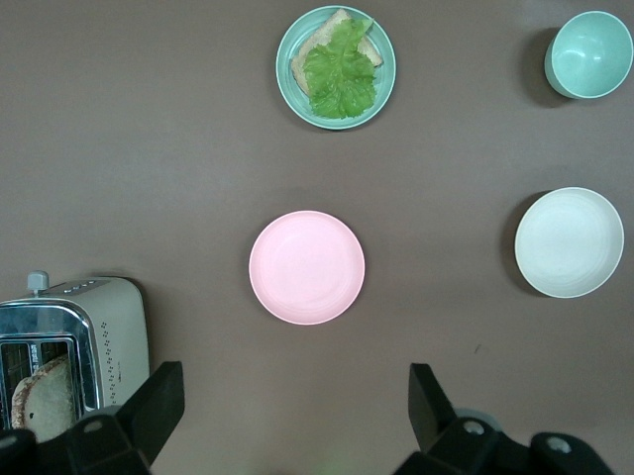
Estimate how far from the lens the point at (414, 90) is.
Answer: approx. 66.2cm
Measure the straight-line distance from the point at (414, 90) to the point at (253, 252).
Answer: approx. 39.5cm
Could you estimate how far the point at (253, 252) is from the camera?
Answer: approx. 65.3cm
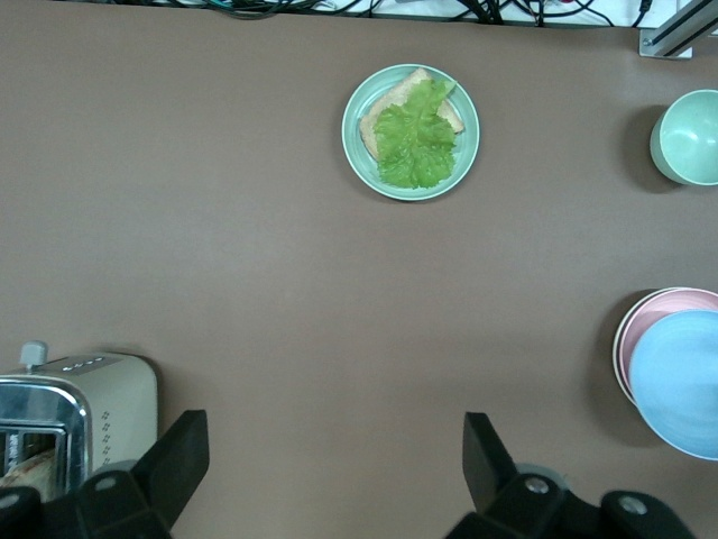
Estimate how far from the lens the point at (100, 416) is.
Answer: approx. 48.3cm
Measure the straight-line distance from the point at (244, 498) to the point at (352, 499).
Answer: approx. 15.8cm
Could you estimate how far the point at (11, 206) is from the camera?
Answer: approx. 63.0cm
